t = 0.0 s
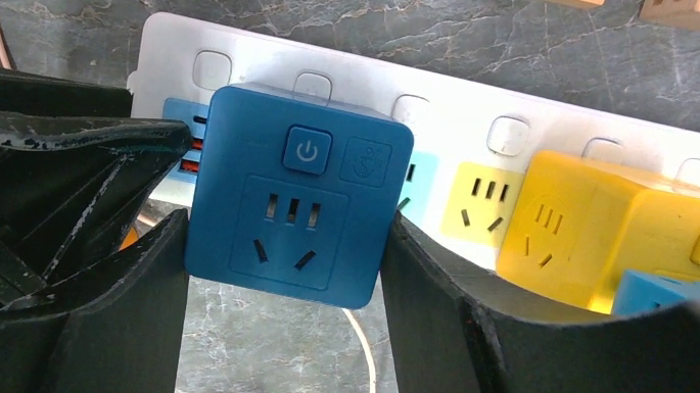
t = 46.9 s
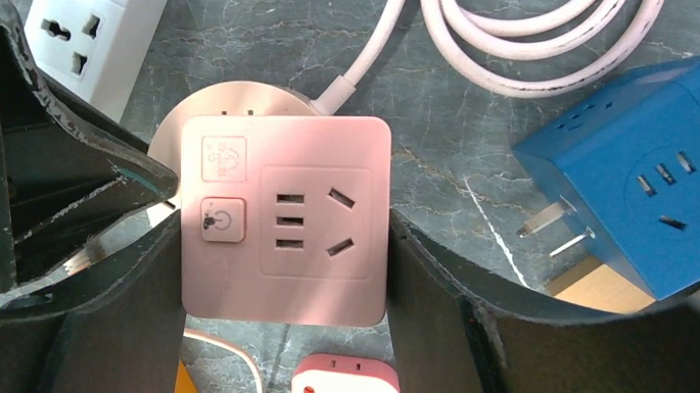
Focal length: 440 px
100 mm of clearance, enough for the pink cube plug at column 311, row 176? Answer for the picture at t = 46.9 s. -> yes
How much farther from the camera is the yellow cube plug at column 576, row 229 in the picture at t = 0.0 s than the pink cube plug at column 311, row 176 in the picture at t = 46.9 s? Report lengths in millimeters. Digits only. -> 30
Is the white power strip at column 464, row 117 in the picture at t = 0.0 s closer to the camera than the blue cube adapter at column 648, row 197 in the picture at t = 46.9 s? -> no
